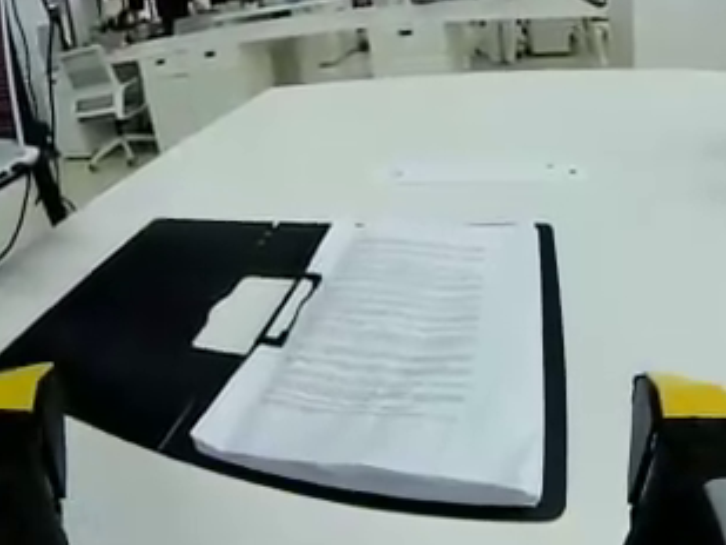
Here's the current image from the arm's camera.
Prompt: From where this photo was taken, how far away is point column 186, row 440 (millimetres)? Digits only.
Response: 316

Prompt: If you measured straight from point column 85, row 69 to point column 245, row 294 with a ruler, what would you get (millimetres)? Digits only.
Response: 3252

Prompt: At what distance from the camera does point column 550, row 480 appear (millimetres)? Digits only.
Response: 256

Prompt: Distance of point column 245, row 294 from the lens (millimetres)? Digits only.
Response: 457

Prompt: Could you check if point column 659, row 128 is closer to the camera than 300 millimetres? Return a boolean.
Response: false

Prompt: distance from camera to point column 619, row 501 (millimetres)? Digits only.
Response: 233

